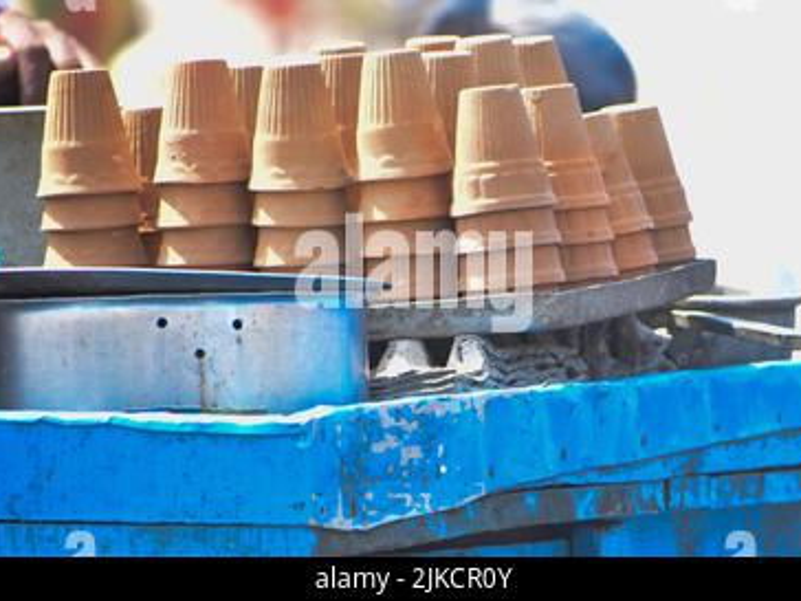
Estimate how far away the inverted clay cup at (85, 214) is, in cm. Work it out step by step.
Edges: (41, 214), (141, 210)
Physical size ≈ 18.5 cm
Size in pixels = √((141 - 41)² + (214 - 210)²) = 100 px
Focal length ≈ 1870 px
Distance from the camera = focal length × physical size / size in pixels = 1870 × 18.5 / 100 = 345.9 cm
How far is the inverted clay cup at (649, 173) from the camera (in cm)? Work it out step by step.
Edges: (630, 104), (679, 225)
Physical size ≈ 25.7 cm
Size in pixels = √((679 - 630)² + (225 - 104)²) = 131 px
Distance from the camera = focal length × physical size / size in pixels = 1870 × 25.7 / 131 = 366.9 cm
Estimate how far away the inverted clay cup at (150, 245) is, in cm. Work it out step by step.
Edges: (150, 229), (153, 265)
Physical size ≈ 6.7 cm
Size in pixels = √((153 - 150)² + (265 - 229)²) = 36 px
Distance from the camera = focal length × physical size / size in pixels = 1870 × 6.7 / 36 = 348.0 cm
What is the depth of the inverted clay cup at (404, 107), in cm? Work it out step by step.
Edges: (403, 49), (403, 179)
Physical size ≈ 22.8 cm
Size in pixels = 179 - 49 = 130 px
Distance from the camera = focal length × physical size / size in pixels = 1870 × 22.8 / 130 = 328.0 cm
